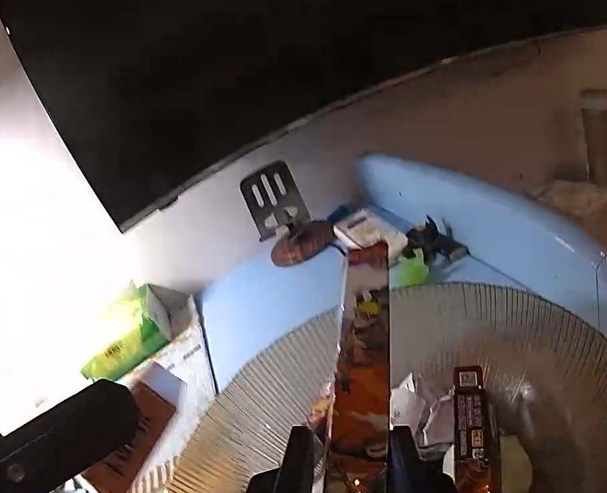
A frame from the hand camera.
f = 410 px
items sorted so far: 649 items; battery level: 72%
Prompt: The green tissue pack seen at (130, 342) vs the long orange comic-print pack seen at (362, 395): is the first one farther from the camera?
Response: Yes.

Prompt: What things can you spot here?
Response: A dark screen, a ribbed clear bowl, a long orange pack, a slotted dark object, a green pack and a small dark box.

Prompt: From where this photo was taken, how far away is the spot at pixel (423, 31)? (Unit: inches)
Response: 18.4 inches.

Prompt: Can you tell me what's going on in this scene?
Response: A black gripper is holding a long orange printed pack upright over a clear ribbed bowl with a few small packets in it. Behind the bowl is a pale-blue surface with assorted small items, and a large dark screen fills the top of the view. A green pack sits off to the left in bright light.

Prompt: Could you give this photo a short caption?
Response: A gripper holds a long, colorful pack over a ribbed clear bowl on a pale-blue surface.

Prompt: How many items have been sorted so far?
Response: So far, 649 items have been sorted.

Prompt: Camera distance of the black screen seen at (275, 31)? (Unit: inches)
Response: 16.4 inches.

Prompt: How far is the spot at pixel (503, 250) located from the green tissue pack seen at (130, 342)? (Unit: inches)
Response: 17.7 inches.

